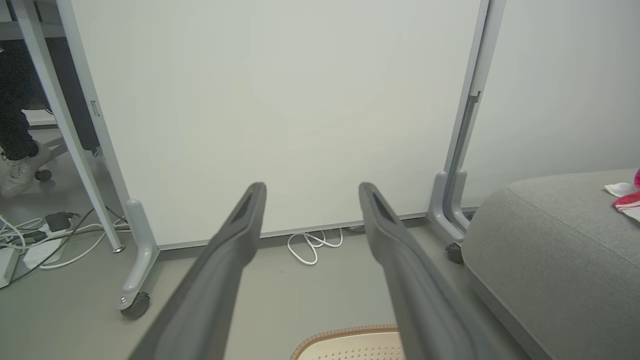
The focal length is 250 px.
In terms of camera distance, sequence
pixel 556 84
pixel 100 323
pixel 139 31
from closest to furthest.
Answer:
pixel 139 31 → pixel 100 323 → pixel 556 84

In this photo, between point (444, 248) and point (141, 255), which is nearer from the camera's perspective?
point (141, 255)

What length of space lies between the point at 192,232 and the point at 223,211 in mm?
122

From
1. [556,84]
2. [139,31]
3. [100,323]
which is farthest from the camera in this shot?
[556,84]

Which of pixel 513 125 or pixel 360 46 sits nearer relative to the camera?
pixel 360 46

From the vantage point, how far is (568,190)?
480mm

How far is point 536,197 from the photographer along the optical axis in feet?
1.599

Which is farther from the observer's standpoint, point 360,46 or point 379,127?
point 379,127

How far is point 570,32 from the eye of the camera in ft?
2.334

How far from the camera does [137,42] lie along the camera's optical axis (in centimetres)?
52.3

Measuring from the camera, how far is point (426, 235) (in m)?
0.899

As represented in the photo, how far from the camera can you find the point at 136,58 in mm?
535

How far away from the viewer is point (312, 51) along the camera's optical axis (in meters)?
0.602

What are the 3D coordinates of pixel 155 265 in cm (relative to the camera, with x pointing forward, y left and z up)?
(76.8, 53.7, -30.5)

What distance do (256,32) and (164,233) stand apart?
2.059 ft

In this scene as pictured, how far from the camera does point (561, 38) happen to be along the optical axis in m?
0.715

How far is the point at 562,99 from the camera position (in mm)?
809

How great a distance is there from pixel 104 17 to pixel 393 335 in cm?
86.8

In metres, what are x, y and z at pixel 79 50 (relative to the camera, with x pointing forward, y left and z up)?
(0.503, 0.532, 0.267)

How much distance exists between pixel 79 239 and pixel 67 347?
0.499m

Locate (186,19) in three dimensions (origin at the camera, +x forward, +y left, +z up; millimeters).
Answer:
(525, 299, 337)

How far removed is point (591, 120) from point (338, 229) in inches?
41.33

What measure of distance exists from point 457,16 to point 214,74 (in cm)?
64.9
